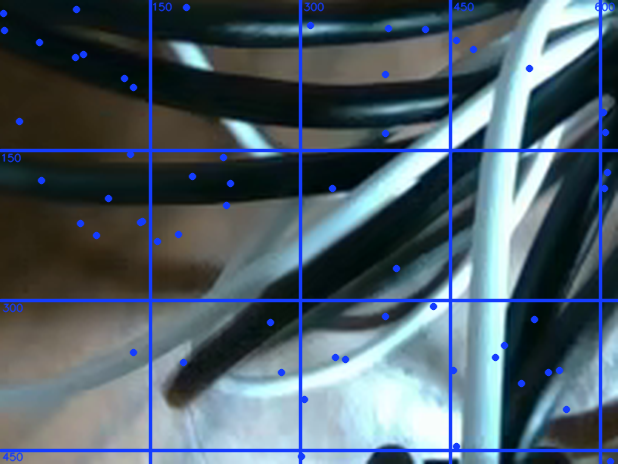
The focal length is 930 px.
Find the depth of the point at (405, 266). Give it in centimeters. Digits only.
17
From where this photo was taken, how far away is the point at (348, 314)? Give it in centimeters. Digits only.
17
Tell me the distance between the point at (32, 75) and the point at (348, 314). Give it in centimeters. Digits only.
7
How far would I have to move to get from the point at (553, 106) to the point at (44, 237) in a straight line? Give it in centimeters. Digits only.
9
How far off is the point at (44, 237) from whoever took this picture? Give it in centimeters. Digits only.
16
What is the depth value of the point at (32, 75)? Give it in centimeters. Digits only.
16
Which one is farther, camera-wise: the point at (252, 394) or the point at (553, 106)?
point at (252, 394)
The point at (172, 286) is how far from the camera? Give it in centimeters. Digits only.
17
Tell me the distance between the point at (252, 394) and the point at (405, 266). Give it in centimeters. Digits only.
4
